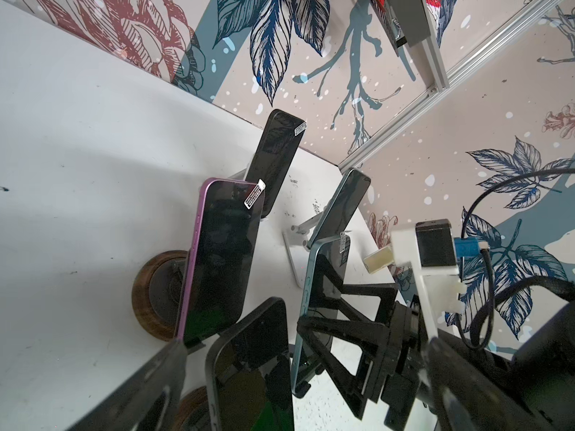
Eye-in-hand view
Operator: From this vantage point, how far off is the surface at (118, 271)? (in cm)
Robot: roughly 25.0cm
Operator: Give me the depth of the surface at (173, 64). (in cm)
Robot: roughly 47.0cm
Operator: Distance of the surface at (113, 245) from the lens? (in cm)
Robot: roughly 25.8cm
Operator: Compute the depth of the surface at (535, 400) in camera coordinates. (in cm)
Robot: roughly 13.9cm
